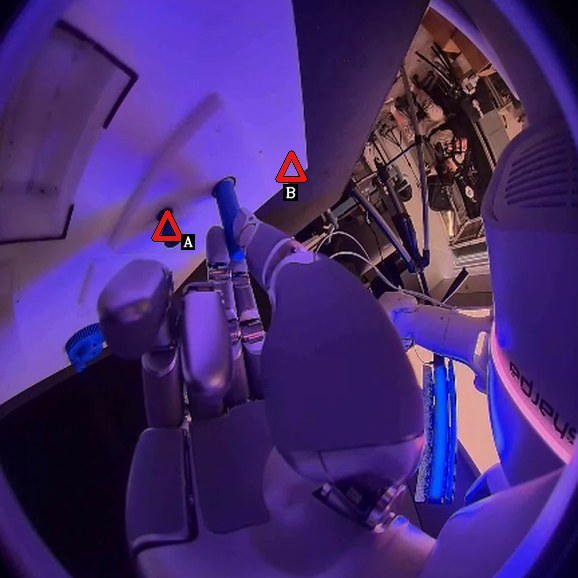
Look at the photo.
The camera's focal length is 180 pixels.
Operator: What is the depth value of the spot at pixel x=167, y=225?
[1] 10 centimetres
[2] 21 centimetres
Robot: 1
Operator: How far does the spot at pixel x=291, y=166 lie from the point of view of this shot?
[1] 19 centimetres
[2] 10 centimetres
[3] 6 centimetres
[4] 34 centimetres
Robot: 1
